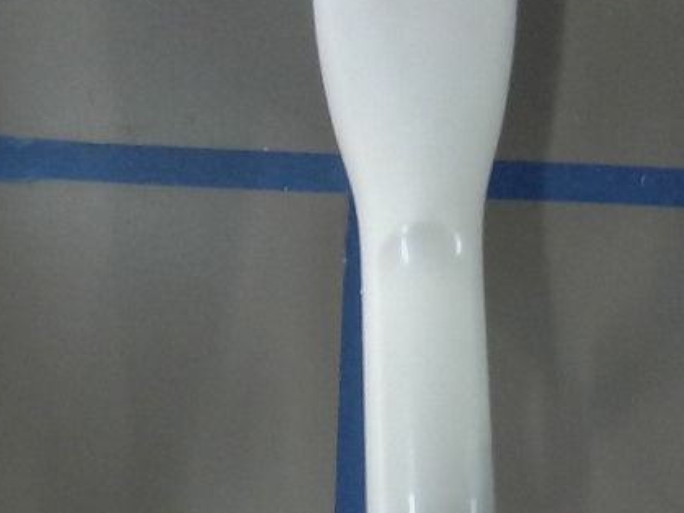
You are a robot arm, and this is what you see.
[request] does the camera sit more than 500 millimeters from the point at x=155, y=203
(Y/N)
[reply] N
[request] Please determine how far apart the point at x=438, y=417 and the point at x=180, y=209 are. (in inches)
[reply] I'd say 3.8 inches.
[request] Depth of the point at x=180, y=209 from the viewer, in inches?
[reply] The point at x=180, y=209 sits about 7.9 inches away.
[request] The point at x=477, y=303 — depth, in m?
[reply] Its depth is about 0.140 meters.
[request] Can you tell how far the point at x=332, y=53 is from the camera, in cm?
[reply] Around 14.6 centimeters.
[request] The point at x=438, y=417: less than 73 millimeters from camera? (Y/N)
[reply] N
